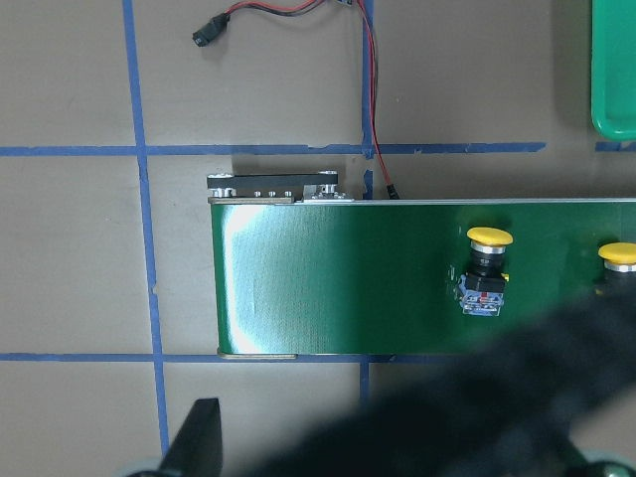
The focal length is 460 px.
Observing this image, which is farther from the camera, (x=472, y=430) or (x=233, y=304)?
(x=233, y=304)

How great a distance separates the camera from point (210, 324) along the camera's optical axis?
52.7 centimetres

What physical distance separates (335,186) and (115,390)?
358 mm

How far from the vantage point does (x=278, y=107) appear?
47.7 centimetres

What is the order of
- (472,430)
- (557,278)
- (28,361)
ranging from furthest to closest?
(28,361)
(557,278)
(472,430)

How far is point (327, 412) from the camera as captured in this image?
0.547 m

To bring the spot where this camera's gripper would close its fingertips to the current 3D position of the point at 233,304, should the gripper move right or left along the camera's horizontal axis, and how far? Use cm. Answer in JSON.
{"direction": "left", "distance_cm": 9.7}

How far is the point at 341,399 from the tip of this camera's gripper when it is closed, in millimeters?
405

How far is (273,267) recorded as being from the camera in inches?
17.25

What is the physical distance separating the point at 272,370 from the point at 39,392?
282 millimetres

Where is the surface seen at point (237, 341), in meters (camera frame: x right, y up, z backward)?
(-0.082, -0.099, -0.452)

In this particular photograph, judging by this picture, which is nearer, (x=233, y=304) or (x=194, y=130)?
(x=233, y=304)

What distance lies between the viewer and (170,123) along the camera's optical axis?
1.585 ft

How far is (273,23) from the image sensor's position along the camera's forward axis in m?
0.461

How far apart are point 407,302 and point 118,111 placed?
13.98 inches

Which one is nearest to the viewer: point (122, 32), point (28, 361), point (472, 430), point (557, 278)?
point (472, 430)

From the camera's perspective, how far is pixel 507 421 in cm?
13.9

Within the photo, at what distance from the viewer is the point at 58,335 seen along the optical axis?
53.4cm

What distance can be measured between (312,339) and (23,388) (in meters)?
0.369

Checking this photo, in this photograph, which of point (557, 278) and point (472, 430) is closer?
point (472, 430)

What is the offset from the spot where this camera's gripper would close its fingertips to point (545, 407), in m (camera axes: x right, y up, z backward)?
(0.137, -0.055, -0.147)

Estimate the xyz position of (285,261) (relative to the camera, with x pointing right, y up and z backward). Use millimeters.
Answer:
(-33, -20, -437)

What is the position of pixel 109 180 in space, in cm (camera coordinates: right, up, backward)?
(-22.7, 6.5, -49.6)

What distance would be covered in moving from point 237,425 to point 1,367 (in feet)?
0.943

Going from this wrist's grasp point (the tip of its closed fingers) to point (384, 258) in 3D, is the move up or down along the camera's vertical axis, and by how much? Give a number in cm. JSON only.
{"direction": "up", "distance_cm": 4.0}

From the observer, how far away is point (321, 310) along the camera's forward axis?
0.446m

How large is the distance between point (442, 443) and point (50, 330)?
18.83 inches
